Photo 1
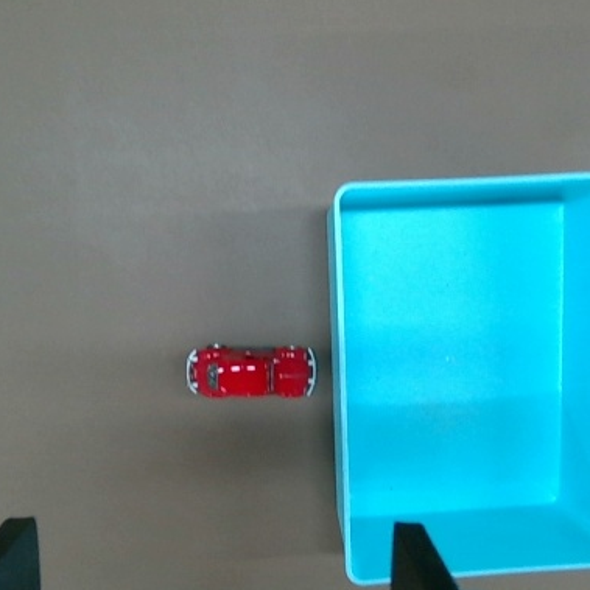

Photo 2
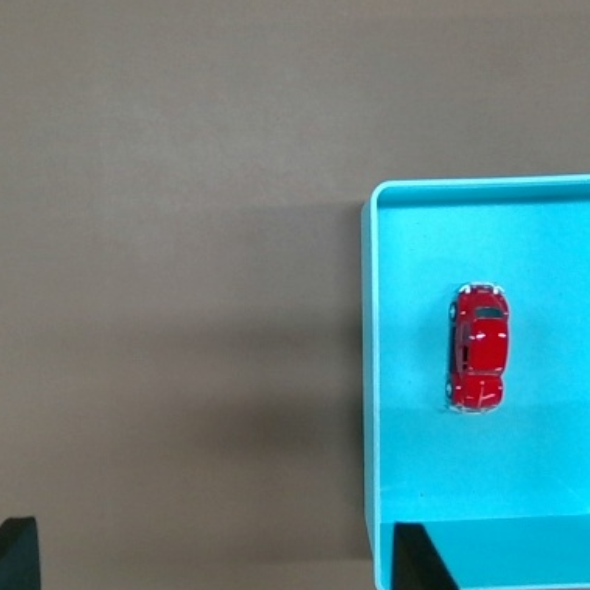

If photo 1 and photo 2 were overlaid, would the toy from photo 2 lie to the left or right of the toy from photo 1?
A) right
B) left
A
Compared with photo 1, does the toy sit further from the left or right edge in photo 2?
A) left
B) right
A
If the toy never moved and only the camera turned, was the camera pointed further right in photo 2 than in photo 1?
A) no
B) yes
A
